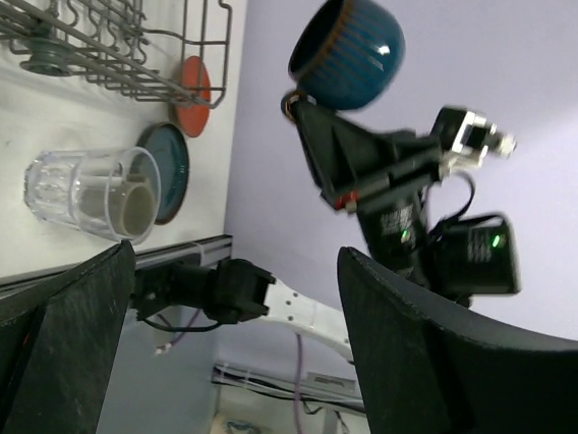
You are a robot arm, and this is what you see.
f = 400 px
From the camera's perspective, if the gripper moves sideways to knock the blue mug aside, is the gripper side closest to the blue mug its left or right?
Right.
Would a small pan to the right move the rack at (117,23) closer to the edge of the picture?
Yes.
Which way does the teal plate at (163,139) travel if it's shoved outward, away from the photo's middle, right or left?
Left.
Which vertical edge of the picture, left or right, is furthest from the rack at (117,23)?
Right.
